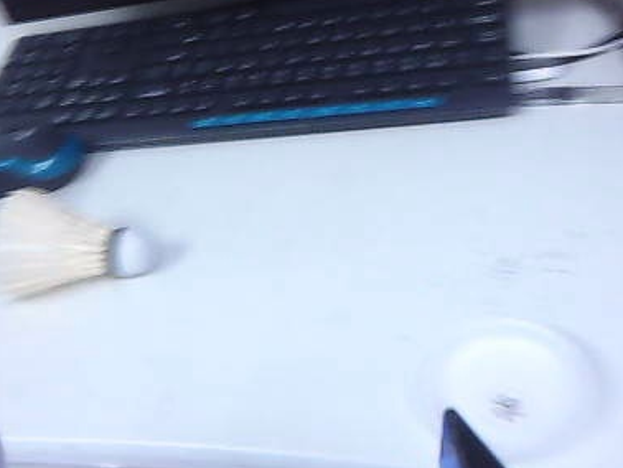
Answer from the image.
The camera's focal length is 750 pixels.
- State the lateral offset of the badminton at (58, 244) with respect to the gripper tips.
- 12.7 cm left
- Can you tell how far the badminton at (58, 244) is from the camera?
- 41.6 cm
